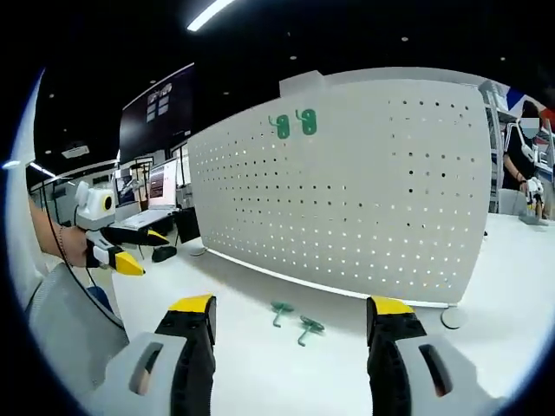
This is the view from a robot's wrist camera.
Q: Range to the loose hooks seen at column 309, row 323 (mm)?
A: About 250 mm.
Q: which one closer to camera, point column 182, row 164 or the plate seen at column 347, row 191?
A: The plate seen at column 347, row 191.
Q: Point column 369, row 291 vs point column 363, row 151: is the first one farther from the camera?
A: Yes.
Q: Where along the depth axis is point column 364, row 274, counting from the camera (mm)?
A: About 290 mm.
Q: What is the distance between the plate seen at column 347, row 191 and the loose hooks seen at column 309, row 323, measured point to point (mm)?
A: About 218 mm.
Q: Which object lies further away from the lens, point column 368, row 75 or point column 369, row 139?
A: Point column 368, row 75.
